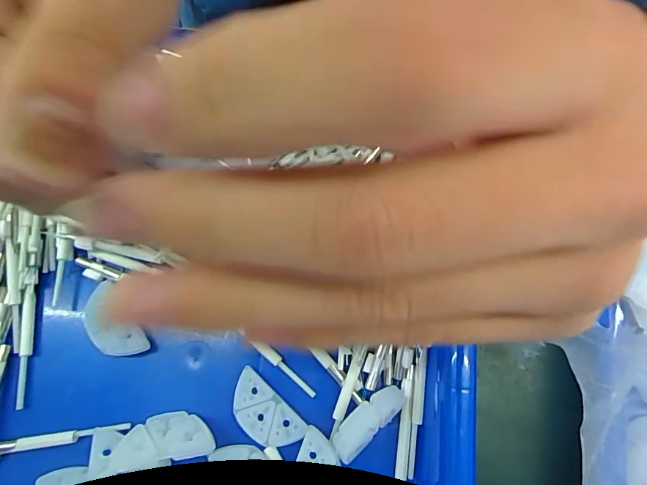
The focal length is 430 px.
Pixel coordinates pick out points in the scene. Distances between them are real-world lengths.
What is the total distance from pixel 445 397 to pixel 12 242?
216mm

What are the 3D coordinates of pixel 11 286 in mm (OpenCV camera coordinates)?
(-147, 21, 215)

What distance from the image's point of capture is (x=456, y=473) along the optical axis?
0.525 feet

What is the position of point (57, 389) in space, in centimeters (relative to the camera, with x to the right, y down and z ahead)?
(-12.3, 6.9, 21.0)

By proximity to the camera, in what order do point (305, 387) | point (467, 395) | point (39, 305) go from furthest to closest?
point (39, 305), point (305, 387), point (467, 395)

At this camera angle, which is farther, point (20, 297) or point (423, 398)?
point (20, 297)

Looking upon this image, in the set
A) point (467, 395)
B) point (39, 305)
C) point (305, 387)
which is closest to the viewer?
point (467, 395)

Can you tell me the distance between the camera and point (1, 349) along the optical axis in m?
0.210

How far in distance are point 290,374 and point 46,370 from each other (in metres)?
0.116

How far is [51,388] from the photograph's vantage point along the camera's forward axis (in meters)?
0.210

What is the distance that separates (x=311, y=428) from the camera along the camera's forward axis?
0.599 feet

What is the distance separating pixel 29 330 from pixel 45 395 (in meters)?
0.031

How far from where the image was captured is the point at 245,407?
0.624 ft

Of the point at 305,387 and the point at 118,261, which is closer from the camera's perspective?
the point at 305,387

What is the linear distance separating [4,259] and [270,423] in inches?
5.99

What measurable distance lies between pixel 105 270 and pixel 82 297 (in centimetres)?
2.6

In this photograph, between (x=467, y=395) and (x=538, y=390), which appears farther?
(x=538, y=390)

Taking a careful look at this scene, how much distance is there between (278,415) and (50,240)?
14.4cm

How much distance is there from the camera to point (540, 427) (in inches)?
8.07

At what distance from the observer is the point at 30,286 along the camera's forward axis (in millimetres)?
216

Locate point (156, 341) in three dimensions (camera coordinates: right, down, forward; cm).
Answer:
(-8.0, 4.7, 21.3)

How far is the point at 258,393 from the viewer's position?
0.631 ft

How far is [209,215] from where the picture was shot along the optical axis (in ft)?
0.228
